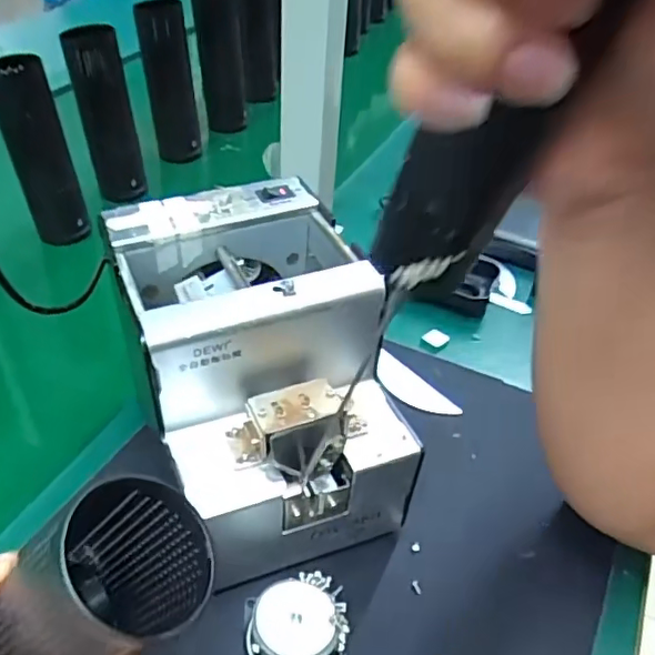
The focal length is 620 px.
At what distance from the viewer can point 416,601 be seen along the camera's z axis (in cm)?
33.6

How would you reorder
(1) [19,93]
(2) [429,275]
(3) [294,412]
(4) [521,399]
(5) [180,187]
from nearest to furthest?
(2) [429,275]
(3) [294,412]
(4) [521,399]
(1) [19,93]
(5) [180,187]

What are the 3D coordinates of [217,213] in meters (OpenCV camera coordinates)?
(-0.065, -0.064, 0.355)

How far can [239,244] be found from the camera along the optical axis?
36.6 cm

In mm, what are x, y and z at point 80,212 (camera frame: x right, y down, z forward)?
(-257, -118, 625)

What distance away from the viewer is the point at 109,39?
621 millimetres

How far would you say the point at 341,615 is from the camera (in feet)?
0.978

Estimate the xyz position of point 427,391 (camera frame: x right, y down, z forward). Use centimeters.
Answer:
(7.1, 4.8, 45.7)

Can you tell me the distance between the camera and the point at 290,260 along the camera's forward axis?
38.8 centimetres

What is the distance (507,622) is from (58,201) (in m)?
0.533

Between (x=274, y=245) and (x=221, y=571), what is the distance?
7.53 inches

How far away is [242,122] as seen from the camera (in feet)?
2.889

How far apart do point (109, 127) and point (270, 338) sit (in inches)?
17.78

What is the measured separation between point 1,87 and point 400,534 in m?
0.506

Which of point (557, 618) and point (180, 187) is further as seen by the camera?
point (180, 187)

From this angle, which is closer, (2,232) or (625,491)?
(625,491)

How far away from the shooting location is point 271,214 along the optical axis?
36.3 centimetres

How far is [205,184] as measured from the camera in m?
0.837

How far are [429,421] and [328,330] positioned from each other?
0.157 metres

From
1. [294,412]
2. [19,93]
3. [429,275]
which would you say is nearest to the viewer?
[429,275]

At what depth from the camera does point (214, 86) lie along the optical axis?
0.856 m

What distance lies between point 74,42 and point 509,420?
21.17 inches

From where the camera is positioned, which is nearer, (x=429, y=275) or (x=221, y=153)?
(x=429, y=275)
